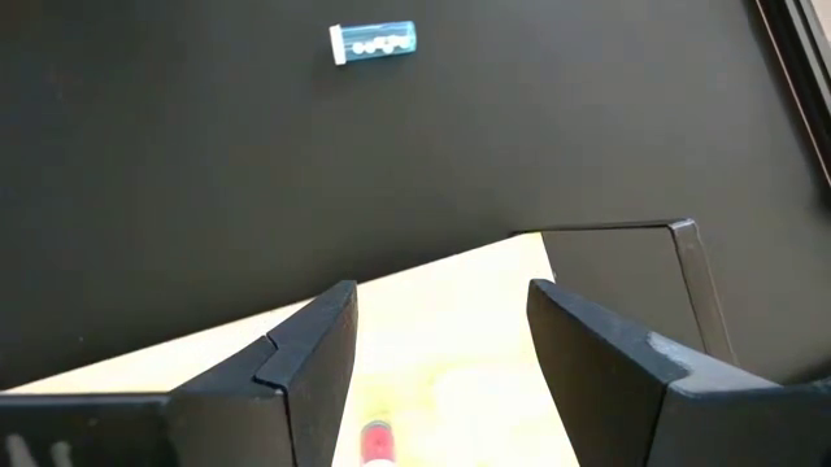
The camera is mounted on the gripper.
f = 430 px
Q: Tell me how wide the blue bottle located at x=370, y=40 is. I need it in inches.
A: 1 in
